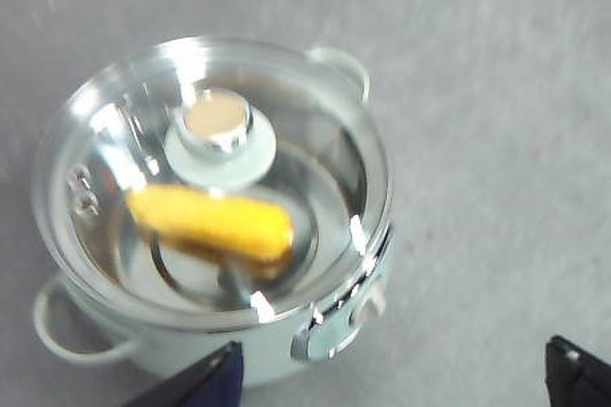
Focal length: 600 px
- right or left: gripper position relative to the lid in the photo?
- Right.
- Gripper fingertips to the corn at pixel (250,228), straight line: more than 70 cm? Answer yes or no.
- No.
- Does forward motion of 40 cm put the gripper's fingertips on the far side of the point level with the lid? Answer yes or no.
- Yes.
